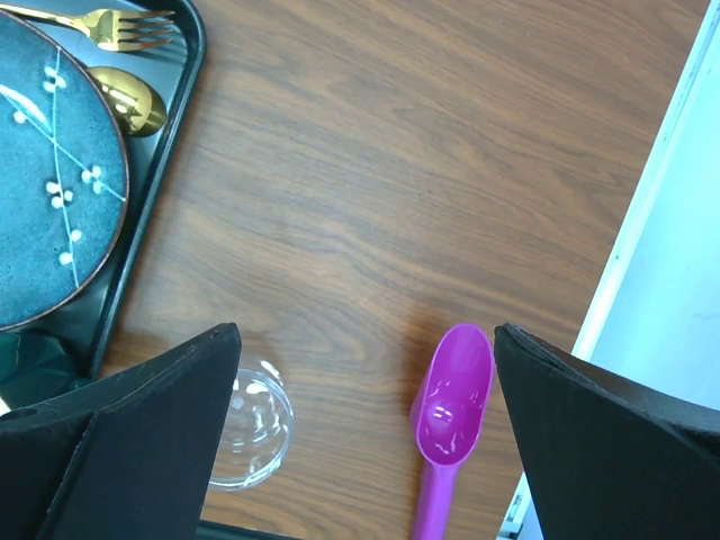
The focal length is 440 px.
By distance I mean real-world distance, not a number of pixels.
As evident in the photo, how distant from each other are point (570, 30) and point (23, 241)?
0.469 metres

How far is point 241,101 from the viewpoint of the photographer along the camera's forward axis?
13.15 inches

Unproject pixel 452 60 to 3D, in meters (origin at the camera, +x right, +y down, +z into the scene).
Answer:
(0.070, -0.181, 0.367)

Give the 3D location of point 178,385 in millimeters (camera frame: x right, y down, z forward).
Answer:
(-45, 25, 103)

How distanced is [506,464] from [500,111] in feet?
1.081

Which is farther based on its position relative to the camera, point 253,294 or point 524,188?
point 524,188

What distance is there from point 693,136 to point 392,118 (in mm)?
323

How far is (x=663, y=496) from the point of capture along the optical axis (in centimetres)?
6.4

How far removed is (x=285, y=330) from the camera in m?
0.363

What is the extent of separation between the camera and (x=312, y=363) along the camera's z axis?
372 millimetres

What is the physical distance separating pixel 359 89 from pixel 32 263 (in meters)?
0.271

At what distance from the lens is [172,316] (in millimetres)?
342

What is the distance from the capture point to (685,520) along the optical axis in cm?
6.3

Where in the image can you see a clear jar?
[253,422]

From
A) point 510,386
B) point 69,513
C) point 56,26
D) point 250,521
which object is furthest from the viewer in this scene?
point 250,521

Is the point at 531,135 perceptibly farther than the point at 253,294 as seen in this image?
Yes

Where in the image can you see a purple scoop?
[450,411]

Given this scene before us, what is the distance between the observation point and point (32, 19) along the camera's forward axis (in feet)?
0.972

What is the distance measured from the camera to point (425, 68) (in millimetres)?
363
